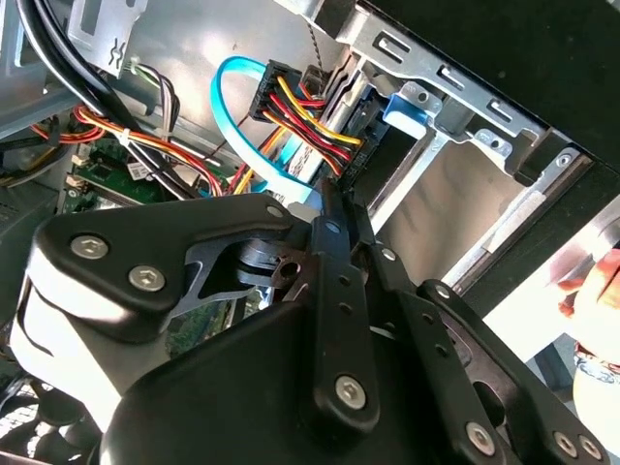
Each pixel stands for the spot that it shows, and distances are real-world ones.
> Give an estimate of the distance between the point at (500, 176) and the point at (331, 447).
17.7 cm
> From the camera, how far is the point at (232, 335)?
7.5 cm
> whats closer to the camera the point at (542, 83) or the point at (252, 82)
The point at (542, 83)
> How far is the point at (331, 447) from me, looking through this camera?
6.2 cm
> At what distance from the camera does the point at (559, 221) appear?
15.0 cm
